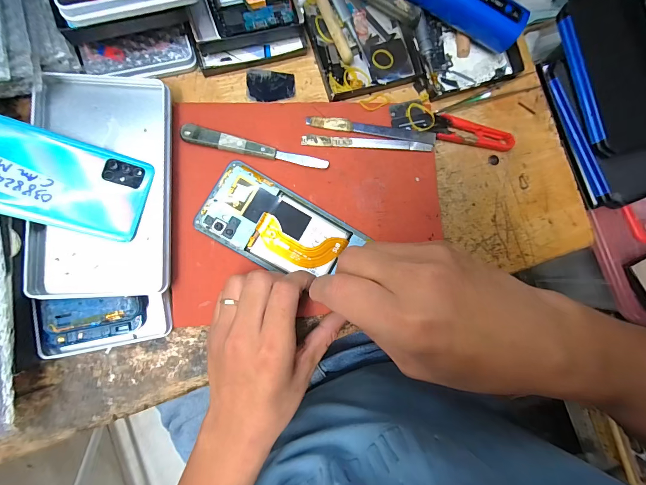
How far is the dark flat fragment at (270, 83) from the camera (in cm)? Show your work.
Edges: (246, 84), (295, 87)
Real size across the view: about 4.8 cm
Size in pixels = sqrt((295 - 246)^2 + (87 - 84)^2) = 49 px
Focal length: about 320 px
Depth = focal length * real size / size in pixels = 320 * 4.8 / 49 = 31.3 cm
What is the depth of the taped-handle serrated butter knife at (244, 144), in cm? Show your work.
Edges: (179, 130), (324, 169)
Real size across the view: about 13.7 cm
Size in pixels = sqrt((324 - 179)^2 + (169 - 130)^2) = 150 px
Depth = focal length * real size / size in pixels = 320 * 13.7 / 150 = 29.2 cm
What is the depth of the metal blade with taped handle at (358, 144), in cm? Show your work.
Edges: (300, 139), (432, 146)
Real size across the view: about 12.8 cm
Size in pixels = sqrt((432 - 300)^2 + (146 - 139)^2) = 132 px
Depth = focal length * real size / size in pixels = 320 * 12.8 / 132 = 31.0 cm
